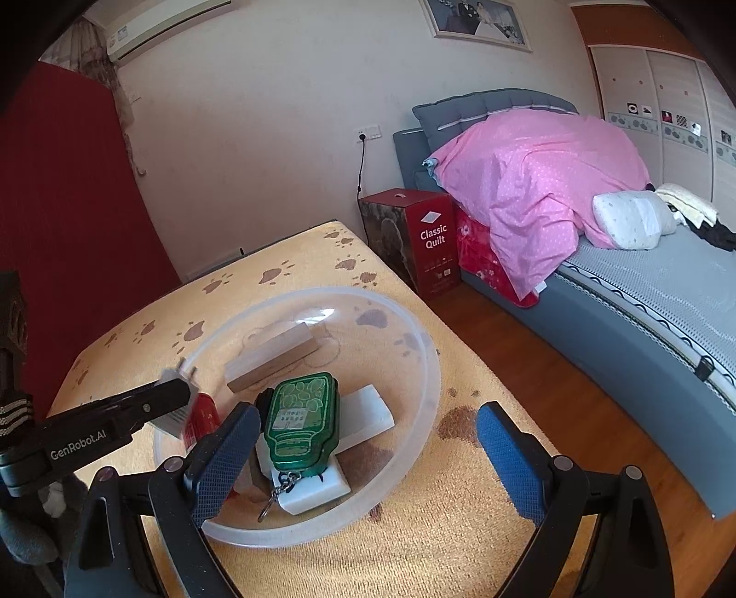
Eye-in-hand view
depth from camera for point (x=266, y=460)
[A] 15.1 centimetres
[B] 23.6 centimetres
Answer:
A
Of point (x=333, y=559) and point (x=439, y=181), which lies nearer to the camera?
[A] point (x=333, y=559)
[B] point (x=439, y=181)
Answer:
A
What is the distance between the camera and point (x=232, y=344)?
[A] 28.7 centimetres
[B] 13.4 centimetres
Answer:
A
Quick one: depth of point (x=540, y=173)?
[A] 477.2 centimetres
[B] 76.4 centimetres
[C] 140.7 centimetres
[D] 259.2 centimetres
Answer:
B
What is the depth value of point (x=159, y=216)?
[A] 56.8 centimetres
[B] 84.2 centimetres
[C] 185.1 centimetres
[D] 124.8 centimetres
Answer:
D
Point (x=133, y=273) — depth?
[A] 323.4 centimetres
[B] 173.2 centimetres
[C] 92.7 centimetres
[D] 603.8 centimetres
Answer:
C
